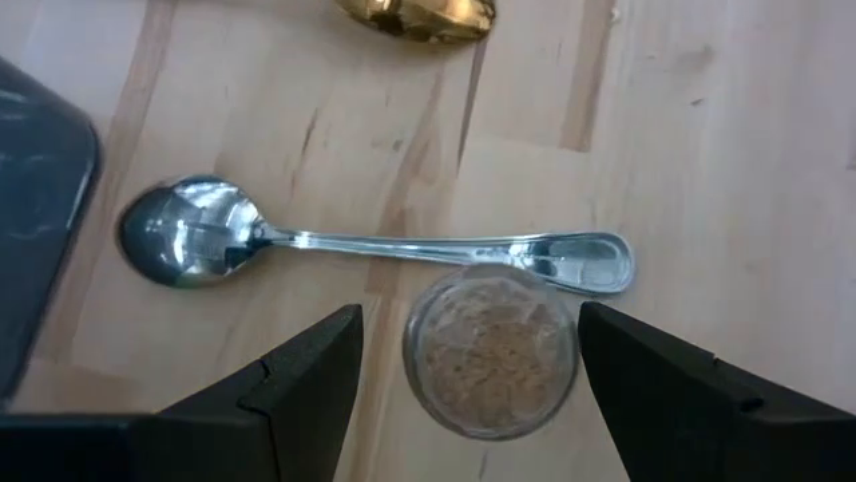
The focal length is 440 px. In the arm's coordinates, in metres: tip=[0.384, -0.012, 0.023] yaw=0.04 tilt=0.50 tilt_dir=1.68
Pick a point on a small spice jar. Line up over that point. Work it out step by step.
Small spice jar: at (492, 351)
Spot straight below the gripper: (472, 320)
Offset right in the picture ≈ 0.003 m
Offset up in the picture ≈ -0.006 m
Picture right, in the arm's axes = (cos(yaw), sin(yaw)) = (cos(0.04), sin(0.04)) = (0.999, 0.040)
Picture up, in the arm's axes = (-sin(yaw), cos(yaw)) = (-0.040, 0.999)
Move = offset right × picture right + offset up × picture up = 0.003 × (0.999, 0.040) + (-0.006) × (-0.040, 0.999) = (0.003, -0.006) m
Target = tip + move = (0.384, -0.012) + (0.003, -0.006) = (0.387, -0.018) m
Distance to move = √(0.003² + (-0.006)²) = 0.007 m
Lined up before moving (within 0.02 m)? 0.007 < 0.02, so yes
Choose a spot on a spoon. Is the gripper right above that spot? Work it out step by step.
Spoon: at (373, 248)
Spot straight below the gripper: (472, 320)
Offset right in the picture ≈ -0.031 m
Offset up in the picture ≈ 0.023 m
Picture right, in the arm's axes = (cos(yaw), sin(yaw)) = (cos(0.04), sin(0.04)) = (0.999, 0.040)
Picture up, in the arm's axes = (-sin(yaw), cos(yaw)) = (-0.040, 0.999)
Move = offset right × picture right + offset up × picture up = -0.031 × (0.999, 0.040) + 0.023 × (-0.040, 0.999) = (-0.032, 0.022) m
Target = tip + move = (0.384, -0.012) + (-0.032, 0.022) = (0.352, 0.010) m
Distance to move = √((-0.032)² + 0.022²) = 0.039 m
Lined up (within 0.02 m)? 0.039 ≥ 0.02, so no
